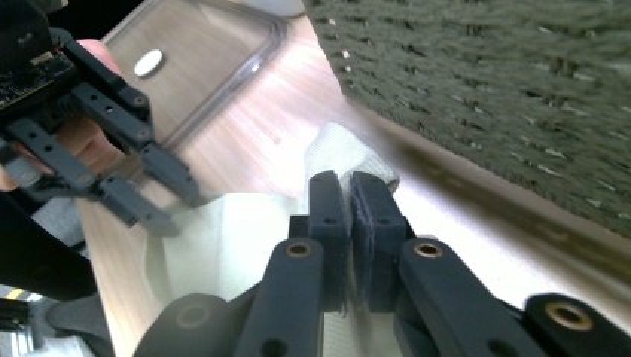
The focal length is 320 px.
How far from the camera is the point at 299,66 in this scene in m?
0.24

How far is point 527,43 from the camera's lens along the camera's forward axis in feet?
0.28

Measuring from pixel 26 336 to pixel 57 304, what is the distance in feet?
4.28

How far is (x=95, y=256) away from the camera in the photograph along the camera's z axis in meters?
0.23

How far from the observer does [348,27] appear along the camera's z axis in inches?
5.67

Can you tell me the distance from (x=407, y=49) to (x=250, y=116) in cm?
13.6

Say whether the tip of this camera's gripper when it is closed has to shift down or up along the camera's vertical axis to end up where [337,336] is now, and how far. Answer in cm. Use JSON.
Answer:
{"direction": "down", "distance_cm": 3.8}

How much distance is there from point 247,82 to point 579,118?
21.7 cm

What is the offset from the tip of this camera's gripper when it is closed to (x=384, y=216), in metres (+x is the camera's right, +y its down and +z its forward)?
(0.008, 0.001, -0.034)

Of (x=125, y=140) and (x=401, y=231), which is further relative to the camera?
(x=125, y=140)

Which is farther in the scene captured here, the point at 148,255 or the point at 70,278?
the point at 70,278

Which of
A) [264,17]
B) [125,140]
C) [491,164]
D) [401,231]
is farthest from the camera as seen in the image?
[264,17]

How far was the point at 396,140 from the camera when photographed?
6.83 inches

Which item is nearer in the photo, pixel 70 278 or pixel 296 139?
pixel 296 139

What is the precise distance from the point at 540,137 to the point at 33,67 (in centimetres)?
23.3

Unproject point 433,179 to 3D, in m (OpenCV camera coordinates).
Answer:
(0.057, 0.000, 0.154)

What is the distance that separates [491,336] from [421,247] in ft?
0.08

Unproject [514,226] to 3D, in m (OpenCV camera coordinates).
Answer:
(0.081, 0.020, 0.130)

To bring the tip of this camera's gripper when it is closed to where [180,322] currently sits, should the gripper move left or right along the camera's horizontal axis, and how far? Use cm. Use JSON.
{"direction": "left", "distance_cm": 3.2}

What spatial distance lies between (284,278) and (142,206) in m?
0.13

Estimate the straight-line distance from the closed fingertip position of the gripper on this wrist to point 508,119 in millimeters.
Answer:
66

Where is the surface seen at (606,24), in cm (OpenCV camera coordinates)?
(6.4, -3.3, 7.0)

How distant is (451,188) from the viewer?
0.488 feet

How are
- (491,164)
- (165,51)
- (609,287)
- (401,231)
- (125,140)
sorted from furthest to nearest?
(165,51) → (125,140) → (491,164) → (609,287) → (401,231)

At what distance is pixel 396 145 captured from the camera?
172mm

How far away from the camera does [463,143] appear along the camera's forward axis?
143 millimetres

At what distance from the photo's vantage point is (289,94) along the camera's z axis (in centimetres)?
22.8
